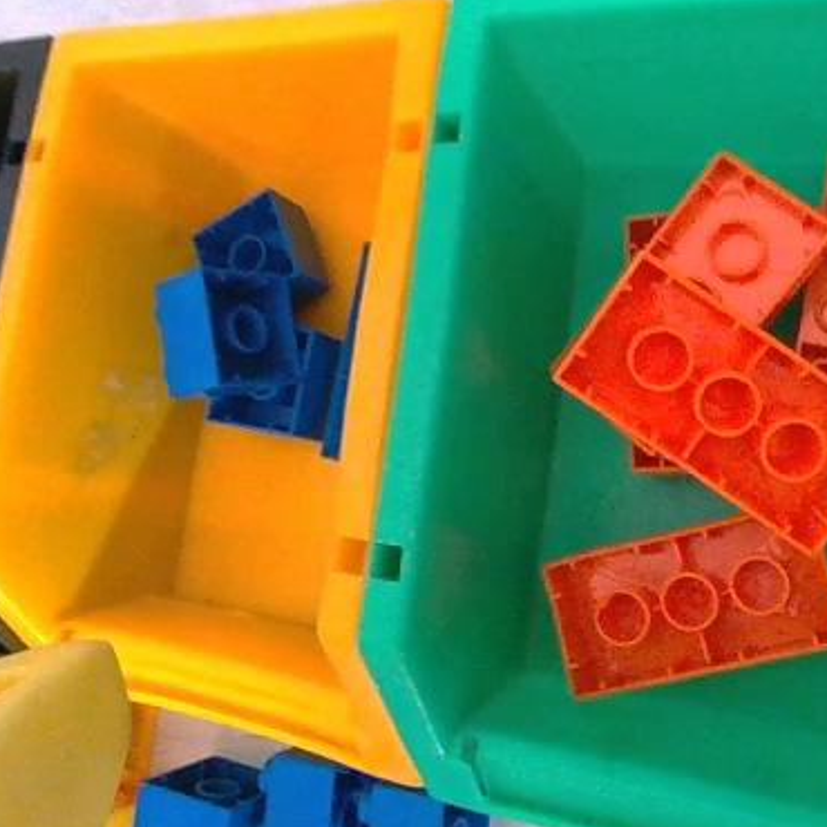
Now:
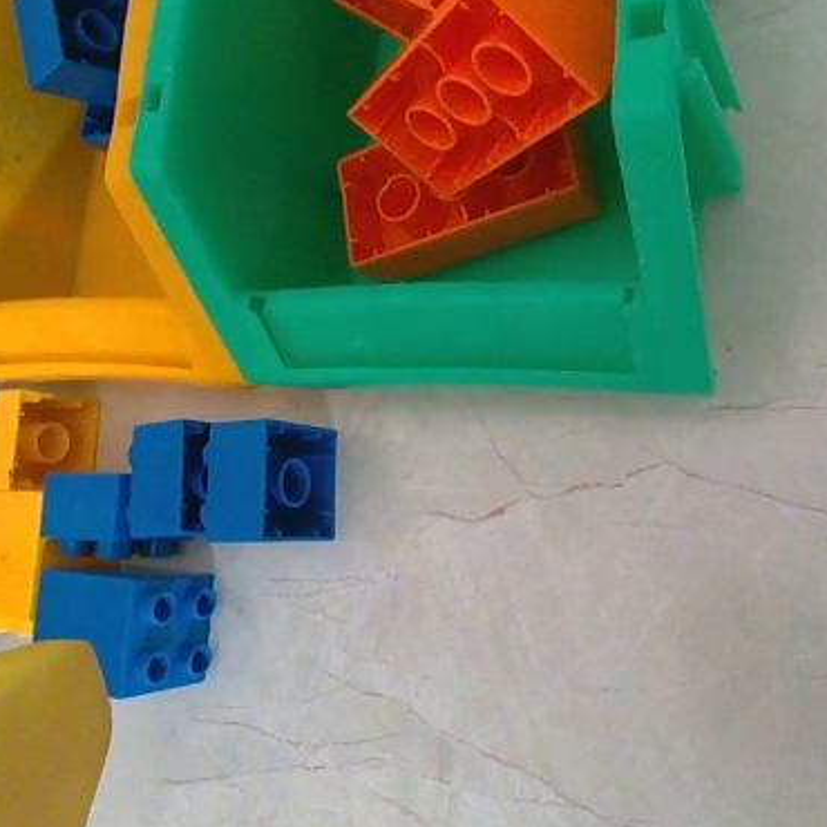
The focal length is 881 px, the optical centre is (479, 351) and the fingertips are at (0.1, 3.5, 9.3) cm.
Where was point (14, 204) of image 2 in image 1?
[127, 486]
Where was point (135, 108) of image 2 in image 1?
[362, 556]
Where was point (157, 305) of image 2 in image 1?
[328, 693]
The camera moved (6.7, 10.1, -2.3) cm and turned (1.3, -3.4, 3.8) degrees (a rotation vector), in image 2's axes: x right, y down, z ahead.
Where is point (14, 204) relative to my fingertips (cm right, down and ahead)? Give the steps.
Same point in image 1: (127, 486)
Lens distortion: small
Without the rotation = (127, 486) rotated by (-1.3, 3.4, -3.8) degrees = (195, 524)
Disparity in y = 524 − 204 = 320 px
Pixels from centre = 524 − 351 = 173 px
Depth = (focal length × move down − pixels from centre × move ahead) / disparity = (881 × 10.1 − 173 × (-2.3)) / 320 = (8898.1 − (-397.9)) / 320 = 9296 / 320 = 29.1 cm
Right of the camera = (x − centre x) × depth / focal length = (14 − 479) × 29.1 / 881 = -15.4 cm
Down from the camera = (y − centre y) × depth / focal length = (204 − 351) × 29.1 / 881 = -4.9 cm
Offset = (right, down, depth) − fingertips = (-15.4, -4.9, 29.1) − (0.1, 3.5, 9.3) = (-15.5, -8.4, 19.8) cm
Would the fingertips close on that exact spot? no
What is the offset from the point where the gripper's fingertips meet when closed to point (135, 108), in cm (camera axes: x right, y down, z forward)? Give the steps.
Same point in image 1: (362, 556)
Lens distortion: small
Without the rotation = (362, 556) rotated by (-1.3, 3.4, -3.8) degrees = (429, 582)
Disparity in y = 582 − 108 = 474 px
Pixels from centre = 582 − 351 = 231 px
Depth = (focal length × move down − pixels from centre × move ahead) / disparity = (881 × 10.1 − 231 × (-2.3)) / 474 = (8898.1 − (-531.3)) / 474 = 9429.4 / 474 = 19.9 cm
Right of the camera = (x − centre x) × depth / focal length = (135 − 479) × 19.9 / 881 = -7.8 cm
Down from the camera = (y − centre y) × depth / focal length = (108 − 351) × 19.9 / 881 = -5.5 cm
Offset = (right, down, depth) − fingertips = (-7.8, -5.5, 19.9) − (0.1, 3.5, 9.3) = (-7.9, -9.0, 10.6) cm
Would the fingertips close on that exact spot? no
